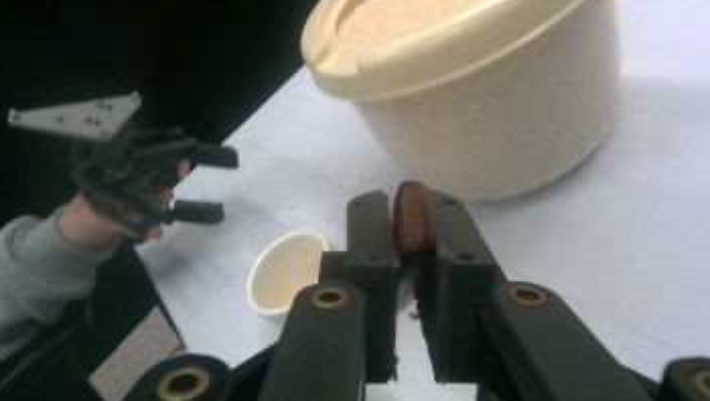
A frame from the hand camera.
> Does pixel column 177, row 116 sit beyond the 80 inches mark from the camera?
no
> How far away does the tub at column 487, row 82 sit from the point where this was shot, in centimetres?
22.7 centimetres
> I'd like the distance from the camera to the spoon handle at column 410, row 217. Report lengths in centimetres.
9.1 centimetres
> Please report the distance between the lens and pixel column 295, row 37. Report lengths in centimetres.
141.1 centimetres
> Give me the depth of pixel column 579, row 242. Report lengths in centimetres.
26.6 centimetres
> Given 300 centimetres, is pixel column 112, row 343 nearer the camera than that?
yes
